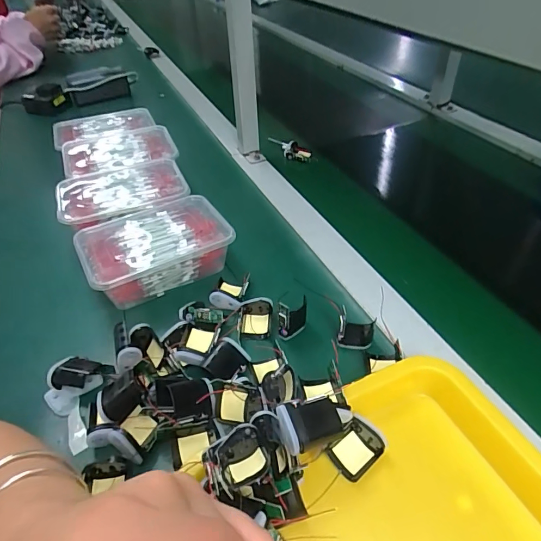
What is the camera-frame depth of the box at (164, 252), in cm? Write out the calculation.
Edge pixels: (84, 276), (232, 227)
Physical size across the view ≈ 19.0 cm
Size in pixels = √((232 − 84)² + (276 − 227)²) = 156 px
Focal length ≈ 410 px
Depth = focal length × physical size / size in pixels = 410 × 19.0 / 156 = 49.9 cm
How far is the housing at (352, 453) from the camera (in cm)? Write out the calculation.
Edge pixels: (374, 429), (337, 468)
Physical size across the view ≈ 4.3 cm
Size in pixels = √((374 − 337)² + (468 − 429)²) = 54 px
Depth = focal length × physical size / size in pixels = 410 × 4.3 / 54 = 32.6 cm
